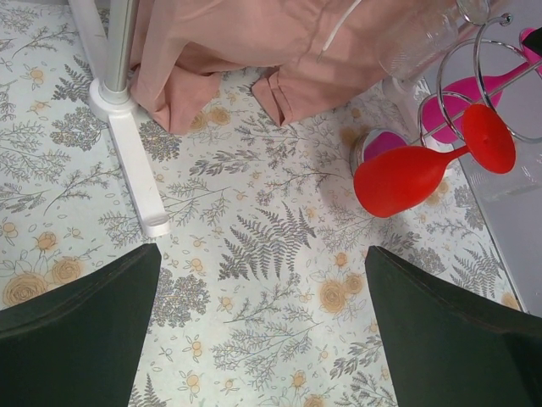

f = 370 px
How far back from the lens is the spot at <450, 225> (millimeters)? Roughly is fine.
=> Roughly 642 millimeters.
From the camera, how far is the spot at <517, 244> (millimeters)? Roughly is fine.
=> Roughly 698 millimeters.
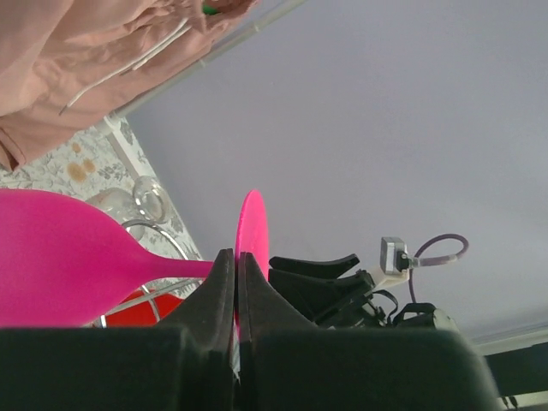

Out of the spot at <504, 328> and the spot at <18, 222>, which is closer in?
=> The spot at <18, 222>.
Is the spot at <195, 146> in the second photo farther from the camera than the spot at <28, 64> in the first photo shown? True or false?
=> True.
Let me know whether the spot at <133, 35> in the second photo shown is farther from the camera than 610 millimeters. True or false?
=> False.
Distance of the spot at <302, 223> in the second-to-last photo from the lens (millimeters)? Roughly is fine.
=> Roughly 523 millimeters.
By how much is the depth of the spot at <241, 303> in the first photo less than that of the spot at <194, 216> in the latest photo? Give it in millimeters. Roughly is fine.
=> 519 millimeters.
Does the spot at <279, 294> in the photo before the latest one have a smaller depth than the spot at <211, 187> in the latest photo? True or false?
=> True.
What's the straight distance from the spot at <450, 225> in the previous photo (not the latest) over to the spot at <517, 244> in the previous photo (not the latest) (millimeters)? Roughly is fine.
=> Roughly 173 millimeters.
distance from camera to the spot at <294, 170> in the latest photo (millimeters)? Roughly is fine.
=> Roughly 891 millimeters.
